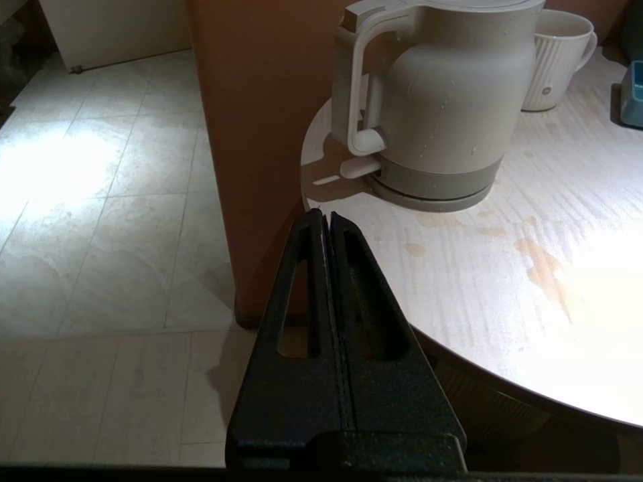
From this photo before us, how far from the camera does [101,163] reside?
1.822 m

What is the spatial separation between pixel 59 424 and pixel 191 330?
406 mm

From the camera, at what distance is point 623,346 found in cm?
35.3

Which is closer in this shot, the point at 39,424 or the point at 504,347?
the point at 504,347

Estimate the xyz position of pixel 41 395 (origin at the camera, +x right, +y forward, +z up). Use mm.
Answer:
(-744, 1094, -413)

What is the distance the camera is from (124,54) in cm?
250.2

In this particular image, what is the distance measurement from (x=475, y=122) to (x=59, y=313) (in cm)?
133.1

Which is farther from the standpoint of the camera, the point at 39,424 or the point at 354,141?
the point at 39,424

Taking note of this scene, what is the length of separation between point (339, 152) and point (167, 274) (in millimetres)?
1037

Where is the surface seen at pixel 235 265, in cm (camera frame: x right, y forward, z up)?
(-22.0, 109.3, -6.1)

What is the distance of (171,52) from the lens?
2582 millimetres

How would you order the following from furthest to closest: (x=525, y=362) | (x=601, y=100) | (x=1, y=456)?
(x=1, y=456)
(x=601, y=100)
(x=525, y=362)

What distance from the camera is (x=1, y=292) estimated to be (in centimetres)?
132.8

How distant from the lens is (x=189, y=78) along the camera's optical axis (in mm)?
2378

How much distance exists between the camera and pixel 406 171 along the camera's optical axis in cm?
43.1

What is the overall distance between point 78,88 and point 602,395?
2.683m

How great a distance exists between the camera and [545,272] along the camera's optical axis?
0.405 m

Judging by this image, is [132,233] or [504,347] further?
[132,233]

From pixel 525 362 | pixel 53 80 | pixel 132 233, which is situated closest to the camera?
pixel 525 362

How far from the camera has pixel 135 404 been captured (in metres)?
1.087

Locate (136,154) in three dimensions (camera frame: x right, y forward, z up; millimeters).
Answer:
(-814, 1864, 380)

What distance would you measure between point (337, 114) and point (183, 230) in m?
1.260

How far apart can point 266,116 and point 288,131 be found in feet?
0.169
